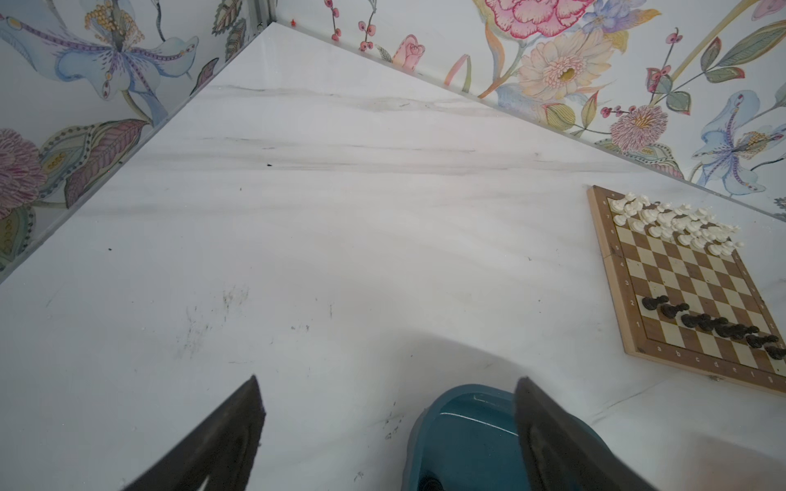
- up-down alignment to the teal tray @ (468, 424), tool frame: 168 mm down
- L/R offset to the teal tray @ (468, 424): 74 mm to the right
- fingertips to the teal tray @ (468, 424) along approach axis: 93 mm
